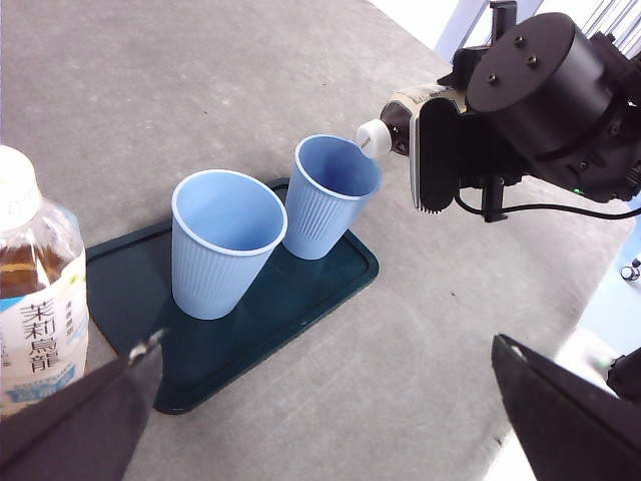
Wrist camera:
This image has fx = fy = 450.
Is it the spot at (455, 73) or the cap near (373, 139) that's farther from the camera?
The cap near (373, 139).
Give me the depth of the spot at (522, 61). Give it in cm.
Around 25.4 cm.
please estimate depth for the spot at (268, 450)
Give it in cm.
Around 34.2 cm.
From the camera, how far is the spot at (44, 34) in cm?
Around 55.0 cm.
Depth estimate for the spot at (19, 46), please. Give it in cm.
Around 52.0 cm.
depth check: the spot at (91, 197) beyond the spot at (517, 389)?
Yes.
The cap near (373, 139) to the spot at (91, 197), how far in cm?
Around 26.6 cm.
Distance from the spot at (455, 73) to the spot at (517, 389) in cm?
Around 27.7 cm.
